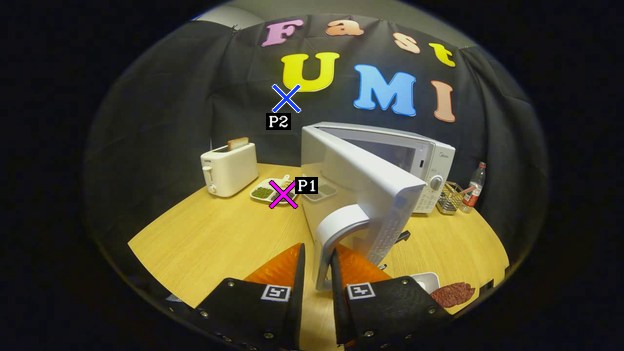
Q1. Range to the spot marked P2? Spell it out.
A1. Seven hundred thirteen millimetres.

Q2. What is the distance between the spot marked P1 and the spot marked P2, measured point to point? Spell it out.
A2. Five hundred eighty-six millimetres.

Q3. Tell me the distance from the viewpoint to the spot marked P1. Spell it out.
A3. Four hundred ninety-seven millimetres.

